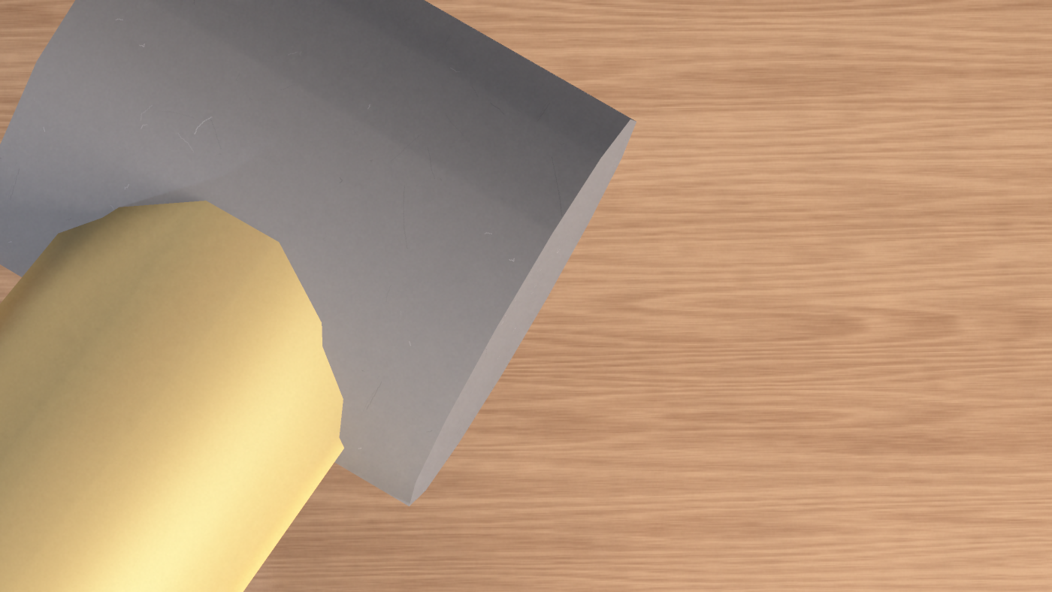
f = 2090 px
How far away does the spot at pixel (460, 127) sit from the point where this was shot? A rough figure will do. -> 37 cm or so.
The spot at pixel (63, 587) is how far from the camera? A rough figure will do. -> Its depth is about 34 cm.
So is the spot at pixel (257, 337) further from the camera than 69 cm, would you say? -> no
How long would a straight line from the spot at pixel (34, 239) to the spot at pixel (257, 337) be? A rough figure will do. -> That's roughly 5 cm.
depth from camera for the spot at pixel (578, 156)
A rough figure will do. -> About 37 cm from the camera.
